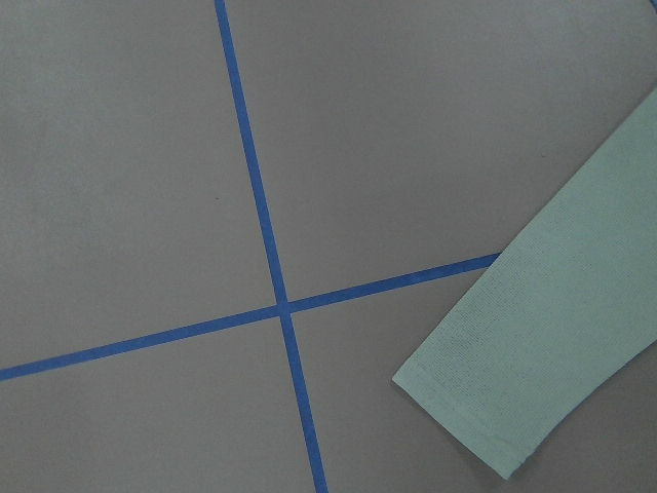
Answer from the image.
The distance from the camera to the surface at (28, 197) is 18 inches.
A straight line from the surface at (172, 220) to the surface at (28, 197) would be 6 inches long.
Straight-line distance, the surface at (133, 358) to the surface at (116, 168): 7 inches.
